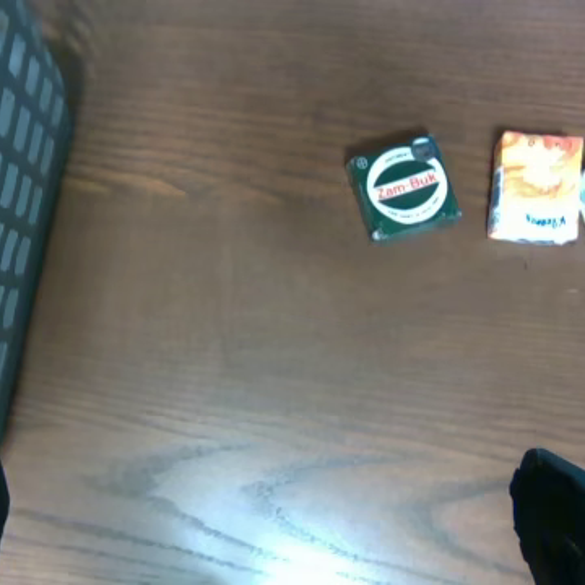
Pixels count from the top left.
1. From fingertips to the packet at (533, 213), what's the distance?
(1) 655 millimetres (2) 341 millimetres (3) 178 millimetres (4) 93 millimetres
2
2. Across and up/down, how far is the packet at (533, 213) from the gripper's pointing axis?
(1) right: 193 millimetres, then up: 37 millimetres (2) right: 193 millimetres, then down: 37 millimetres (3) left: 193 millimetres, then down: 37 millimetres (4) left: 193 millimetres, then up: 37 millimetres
2
